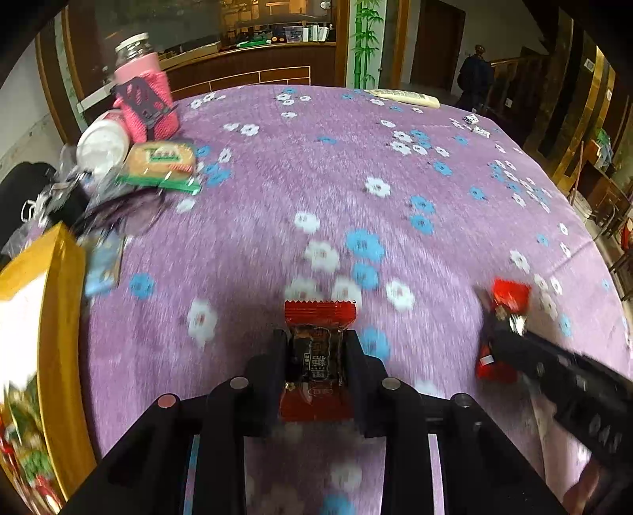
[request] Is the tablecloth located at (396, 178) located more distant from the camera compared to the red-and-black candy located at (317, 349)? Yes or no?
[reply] yes
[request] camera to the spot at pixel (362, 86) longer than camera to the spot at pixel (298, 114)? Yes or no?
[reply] yes
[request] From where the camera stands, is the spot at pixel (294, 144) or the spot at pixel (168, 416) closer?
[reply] the spot at pixel (168, 416)
